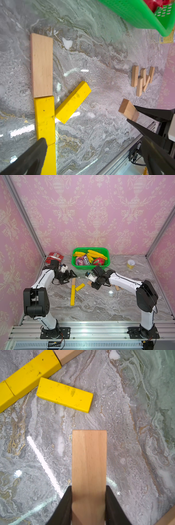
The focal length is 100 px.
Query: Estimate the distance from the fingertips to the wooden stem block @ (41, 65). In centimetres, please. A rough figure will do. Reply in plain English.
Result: The Euclidean distance from the gripper fingertips to the wooden stem block @ (41, 65) is 13 centimetres.
